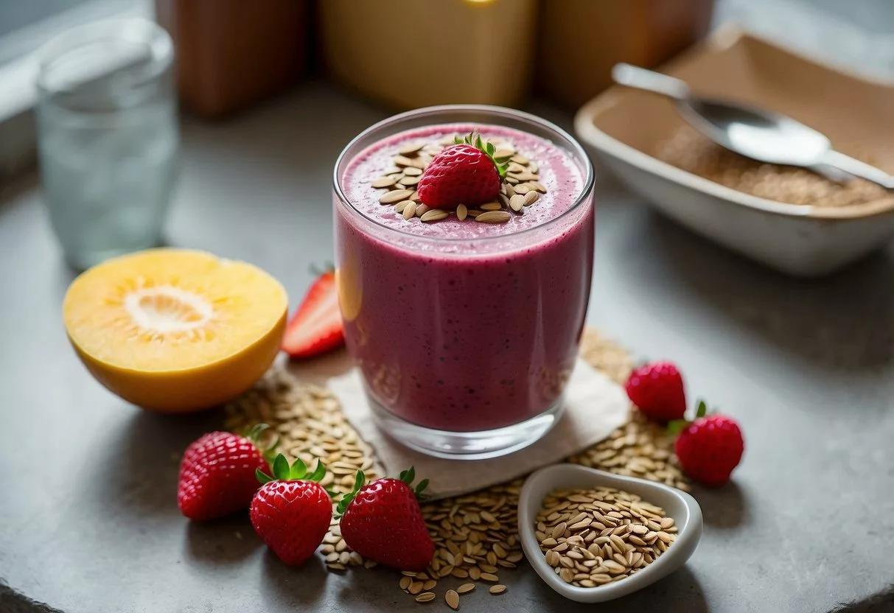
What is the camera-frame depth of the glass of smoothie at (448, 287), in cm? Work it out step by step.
Edge pixels: (464, 104), (464, 458)
Actual size across the view: about 11.6 cm
Size in the image = 458 - 104 = 354 px
Focal length: about 1770 px
Depth = focal length * actual size / size in the image = 1770 * 11.6 / 354 = 58.0 cm
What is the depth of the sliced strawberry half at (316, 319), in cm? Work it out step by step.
Edge pixels: (318, 275), (318, 355)
Actual size across the view: about 3.0 cm
Size in the image = 355 - 275 = 80 px
Depth = focal length * actual size / size in the image = 1770 * 3.0 / 80 = 66.4 cm
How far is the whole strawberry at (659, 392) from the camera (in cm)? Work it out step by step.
Edge pixels: (659, 361), (660, 423)
Actual size across the view: about 2.2 cm
Size in the image = sqrt((660 - 659)^2 + (423 - 361)^2) = 62 px
Depth = focal length * actual size / size in the image = 1770 * 2.2 / 62 = 62.8 cm
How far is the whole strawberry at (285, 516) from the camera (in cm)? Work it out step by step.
Edge pixels: (296, 458), (296, 566)
Actual size across the view: about 3.5 cm
Size in the image = 566 - 458 = 108 px
Depth = focal length * actual size / size in the image = 1770 * 3.5 / 108 = 57.4 cm
